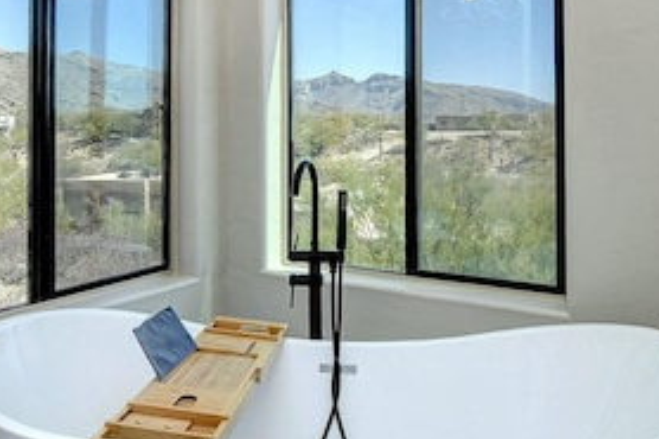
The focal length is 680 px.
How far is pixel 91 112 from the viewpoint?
8.75 ft

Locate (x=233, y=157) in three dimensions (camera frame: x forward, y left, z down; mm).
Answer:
(3125, 447, -284)

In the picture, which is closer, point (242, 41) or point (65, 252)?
point (65, 252)

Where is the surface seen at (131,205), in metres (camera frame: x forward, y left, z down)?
(2.90, 0.86, -0.06)

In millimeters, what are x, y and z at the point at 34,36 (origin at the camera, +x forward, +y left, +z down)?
(2442, 1073, -662)

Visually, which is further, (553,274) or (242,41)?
(242,41)

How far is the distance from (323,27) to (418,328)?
4.61 feet

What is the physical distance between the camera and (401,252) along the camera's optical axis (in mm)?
2888

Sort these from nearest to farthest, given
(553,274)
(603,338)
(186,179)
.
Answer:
(603,338) → (553,274) → (186,179)

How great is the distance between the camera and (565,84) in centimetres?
241

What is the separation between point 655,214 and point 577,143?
0.35m

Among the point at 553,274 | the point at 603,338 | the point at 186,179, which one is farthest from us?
the point at 186,179

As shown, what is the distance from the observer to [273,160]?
3.11 m

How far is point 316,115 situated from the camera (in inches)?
122

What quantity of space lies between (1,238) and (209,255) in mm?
961

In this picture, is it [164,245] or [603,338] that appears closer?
[603,338]

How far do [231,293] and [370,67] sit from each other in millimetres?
1202

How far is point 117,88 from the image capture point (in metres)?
2.78

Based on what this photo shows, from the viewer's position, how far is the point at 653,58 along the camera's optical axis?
223cm

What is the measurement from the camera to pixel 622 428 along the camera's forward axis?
1.92 meters

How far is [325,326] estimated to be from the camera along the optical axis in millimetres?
2924

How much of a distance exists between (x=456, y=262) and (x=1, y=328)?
1.69 meters

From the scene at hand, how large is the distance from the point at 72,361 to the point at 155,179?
1.05 meters
